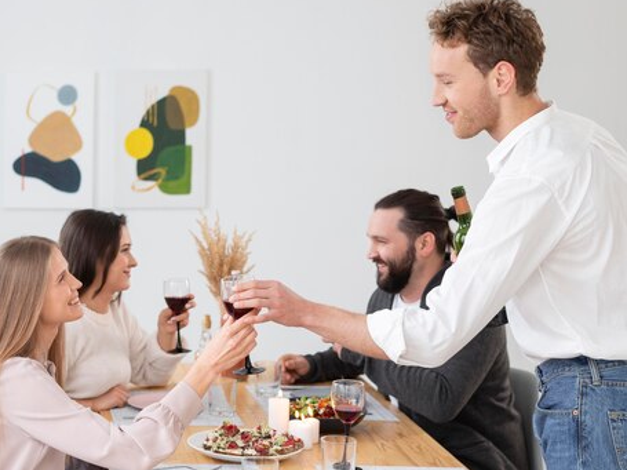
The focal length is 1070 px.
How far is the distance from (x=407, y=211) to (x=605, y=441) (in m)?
1.57

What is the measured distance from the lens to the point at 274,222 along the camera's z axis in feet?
18.6

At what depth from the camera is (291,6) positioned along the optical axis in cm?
566

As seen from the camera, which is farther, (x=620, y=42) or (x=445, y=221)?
(x=620, y=42)

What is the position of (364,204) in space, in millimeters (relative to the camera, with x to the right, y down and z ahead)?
(274, -163, 5720)

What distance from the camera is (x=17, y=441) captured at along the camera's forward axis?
2337 mm

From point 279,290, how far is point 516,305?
51cm

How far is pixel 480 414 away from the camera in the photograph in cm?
312

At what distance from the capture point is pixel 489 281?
2.04 metres

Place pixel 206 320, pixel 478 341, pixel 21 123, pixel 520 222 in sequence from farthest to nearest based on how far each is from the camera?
pixel 21 123, pixel 206 320, pixel 478 341, pixel 520 222

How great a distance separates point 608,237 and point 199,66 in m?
3.84

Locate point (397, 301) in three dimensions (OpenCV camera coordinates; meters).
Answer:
(0.28, 0.22, 3.59)

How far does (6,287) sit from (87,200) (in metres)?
3.16

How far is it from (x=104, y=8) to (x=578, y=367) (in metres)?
4.08

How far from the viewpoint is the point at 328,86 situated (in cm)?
570

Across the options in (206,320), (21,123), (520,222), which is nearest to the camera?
(520,222)

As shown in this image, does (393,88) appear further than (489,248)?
Yes

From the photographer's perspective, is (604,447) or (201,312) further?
(201,312)

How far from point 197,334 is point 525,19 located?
375cm

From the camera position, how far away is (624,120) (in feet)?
19.3

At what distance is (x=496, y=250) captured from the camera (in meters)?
2.04

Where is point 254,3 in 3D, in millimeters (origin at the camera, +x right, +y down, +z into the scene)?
(-312, -1218, 5629)

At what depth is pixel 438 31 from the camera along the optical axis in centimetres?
227
